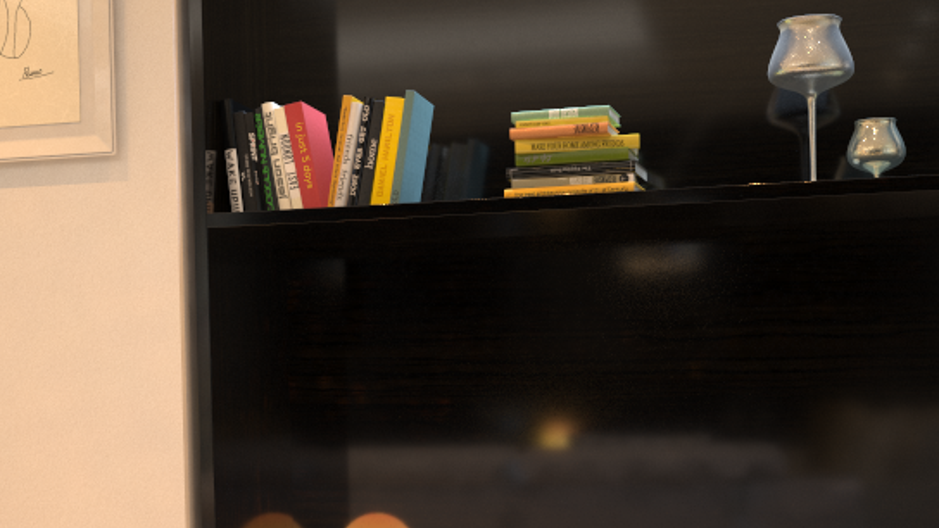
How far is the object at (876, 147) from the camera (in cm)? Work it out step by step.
Edge pixels: (876, 117), (876, 177)
Actual size: about 12.9 cm
Size in the image = 177 - 117 = 60 px
Focal length: about 1530 px
Distance from the camera = focal length * actual size / size in the image = 1530 * 12.9 / 60 = 328.9 cm
